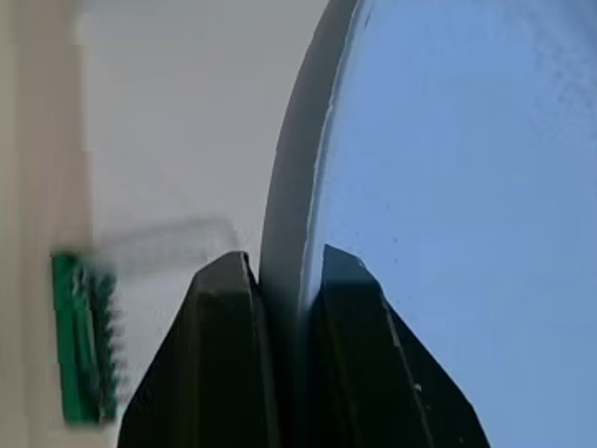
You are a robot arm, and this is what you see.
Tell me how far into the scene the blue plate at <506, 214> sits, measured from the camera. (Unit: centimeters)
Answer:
16.7 cm
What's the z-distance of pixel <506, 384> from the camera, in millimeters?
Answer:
162 mm
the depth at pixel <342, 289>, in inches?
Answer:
3.1 in
